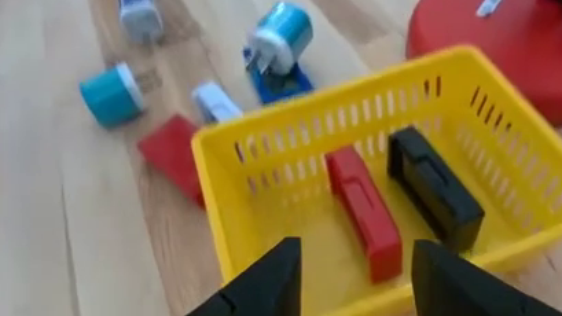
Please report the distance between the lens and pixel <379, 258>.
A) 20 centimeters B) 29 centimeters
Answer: A)
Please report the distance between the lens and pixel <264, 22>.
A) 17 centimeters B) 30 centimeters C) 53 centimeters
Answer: B)
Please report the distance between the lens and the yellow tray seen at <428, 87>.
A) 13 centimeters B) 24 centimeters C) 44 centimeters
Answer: B)
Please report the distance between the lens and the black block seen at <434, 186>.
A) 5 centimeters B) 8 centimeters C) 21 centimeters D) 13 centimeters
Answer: C)
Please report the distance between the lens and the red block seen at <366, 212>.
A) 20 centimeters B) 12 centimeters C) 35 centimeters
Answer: A)
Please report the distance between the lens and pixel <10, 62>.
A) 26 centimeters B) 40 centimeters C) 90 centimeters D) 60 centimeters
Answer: B)
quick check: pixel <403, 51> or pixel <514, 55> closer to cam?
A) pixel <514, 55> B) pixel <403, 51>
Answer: A)
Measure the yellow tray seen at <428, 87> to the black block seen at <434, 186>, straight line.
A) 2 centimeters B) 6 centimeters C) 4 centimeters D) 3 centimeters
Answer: B)
